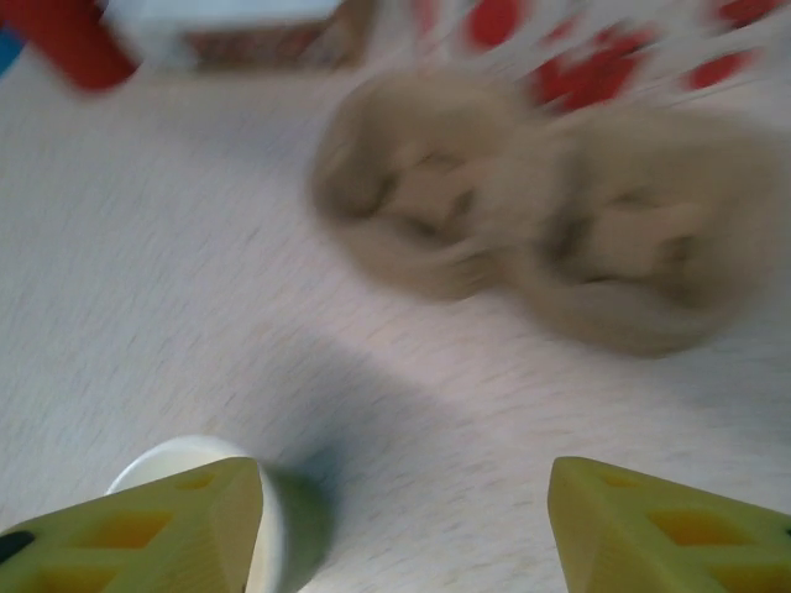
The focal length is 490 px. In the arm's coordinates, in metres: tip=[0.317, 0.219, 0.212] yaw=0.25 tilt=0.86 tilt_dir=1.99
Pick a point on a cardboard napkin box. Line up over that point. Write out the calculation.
Cardboard napkin box: at (171, 33)
Where the gripper would land: (471, 491)
Error right in the image ≈ -0.223 m
Error up in the image ≈ 0.355 m
Image right, in the arm's axes = (cos(yaw), sin(yaw)) = (cos(0.25), sin(0.25)) = (0.969, 0.247)
Image up, in the arm's axes = (-sin(yaw), cos(yaw)) = (-0.247, 0.969)
Move = error right × image right + error up × image up = -0.223 × (0.969, 0.247) + 0.355 × (-0.247, 0.969) = (-0.304, 0.289) m
Goal = tip + move = (0.317, 0.219) + (-0.304, 0.289) = (0.013, 0.508) m
Length of the move = √((-0.304)² + 0.289²) = 0.419 m
Lined up already (within 0.02 m)? 0.419 ≥ 0.02, so no
